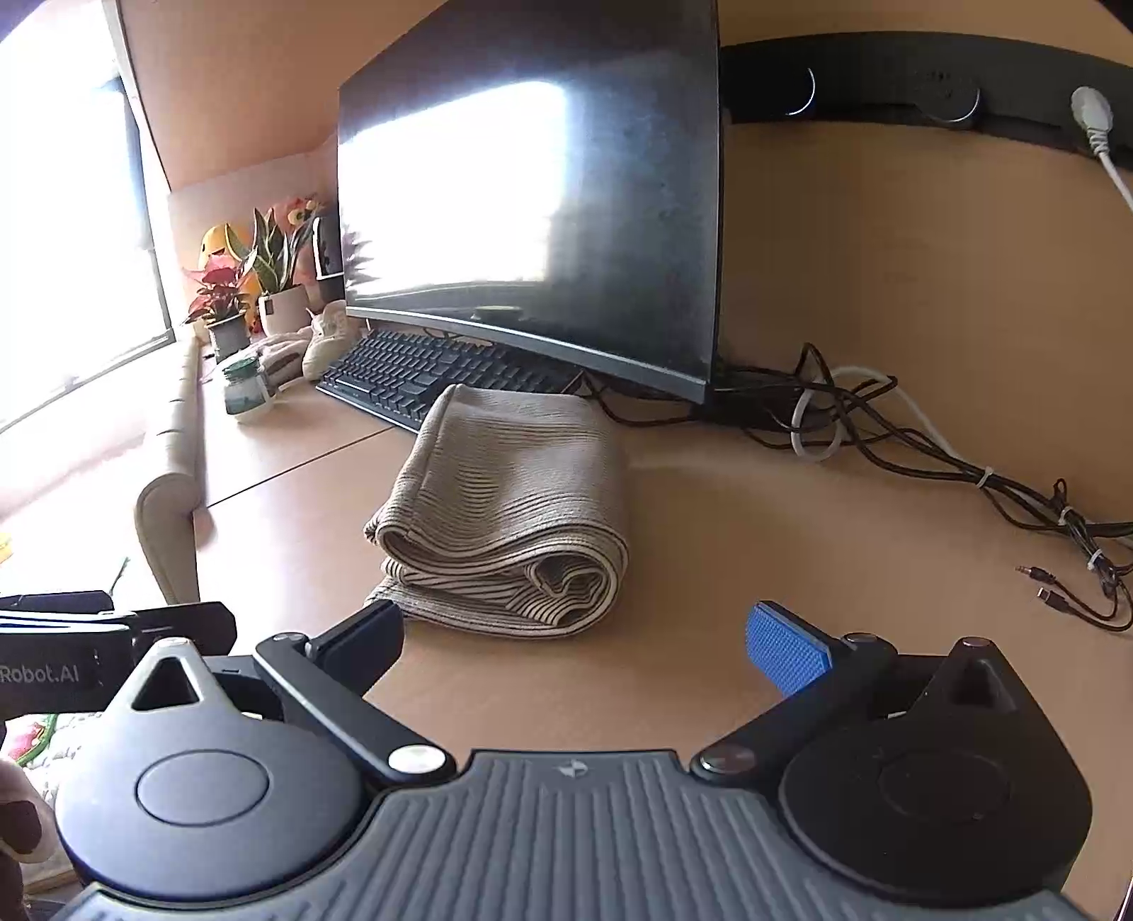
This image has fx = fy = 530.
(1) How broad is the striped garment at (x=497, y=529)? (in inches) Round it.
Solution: 5
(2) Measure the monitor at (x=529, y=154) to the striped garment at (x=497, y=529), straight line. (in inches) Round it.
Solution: 12
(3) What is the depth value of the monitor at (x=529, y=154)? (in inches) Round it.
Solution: 15
